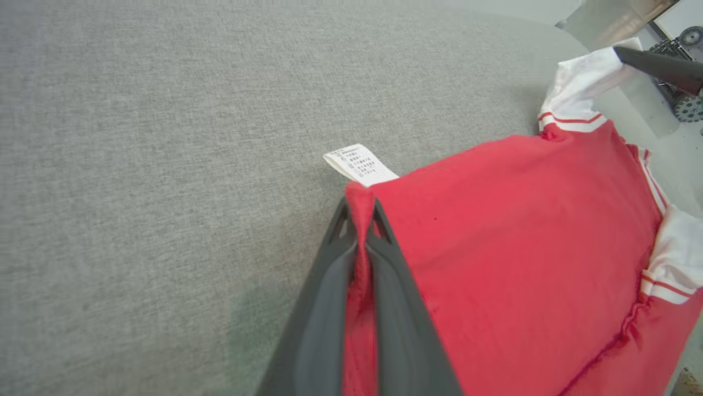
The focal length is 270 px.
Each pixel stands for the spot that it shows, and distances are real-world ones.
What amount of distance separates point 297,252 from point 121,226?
3.02 inches

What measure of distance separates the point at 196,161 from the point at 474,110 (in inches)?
8.43

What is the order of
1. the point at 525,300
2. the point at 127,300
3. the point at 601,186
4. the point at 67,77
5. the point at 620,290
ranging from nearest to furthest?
the point at 127,300
the point at 67,77
the point at 525,300
the point at 620,290
the point at 601,186

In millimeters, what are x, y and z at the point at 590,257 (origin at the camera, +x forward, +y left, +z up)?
(208, -192, -54)

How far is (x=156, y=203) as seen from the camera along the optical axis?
0.121 m

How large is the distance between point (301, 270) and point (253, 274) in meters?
0.022

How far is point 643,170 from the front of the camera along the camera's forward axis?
0.982 ft

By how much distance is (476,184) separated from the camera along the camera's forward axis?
188 mm

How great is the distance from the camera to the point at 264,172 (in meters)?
0.144

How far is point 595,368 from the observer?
0.173m

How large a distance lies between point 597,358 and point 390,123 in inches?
8.67

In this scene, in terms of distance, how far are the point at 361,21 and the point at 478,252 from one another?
213 millimetres

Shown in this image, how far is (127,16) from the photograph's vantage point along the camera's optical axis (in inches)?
6.32

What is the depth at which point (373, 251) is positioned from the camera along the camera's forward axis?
7.9cm

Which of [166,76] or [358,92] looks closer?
[166,76]

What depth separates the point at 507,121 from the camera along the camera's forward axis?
9.52 inches

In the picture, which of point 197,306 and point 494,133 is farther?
point 494,133

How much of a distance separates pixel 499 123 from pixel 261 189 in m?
0.210

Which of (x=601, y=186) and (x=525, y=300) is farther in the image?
(x=601, y=186)

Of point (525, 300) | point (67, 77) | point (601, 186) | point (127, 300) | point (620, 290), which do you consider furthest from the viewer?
point (601, 186)

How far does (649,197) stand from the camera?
0.934ft

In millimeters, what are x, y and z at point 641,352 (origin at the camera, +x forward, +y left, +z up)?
(187, -220, -123)

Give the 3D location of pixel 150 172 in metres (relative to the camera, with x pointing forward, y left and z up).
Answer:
(0.125, 0.095, 0.008)
